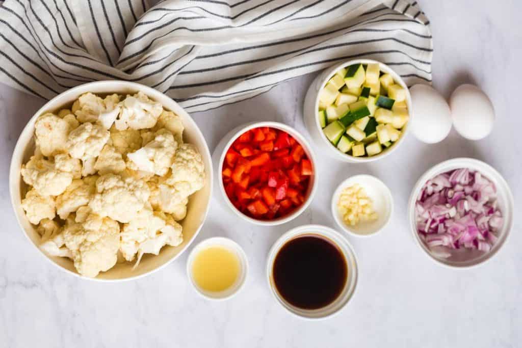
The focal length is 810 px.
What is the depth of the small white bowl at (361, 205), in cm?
75.4
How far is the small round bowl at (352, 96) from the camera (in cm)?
72.2
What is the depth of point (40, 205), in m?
0.65
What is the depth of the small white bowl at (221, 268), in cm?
73.7
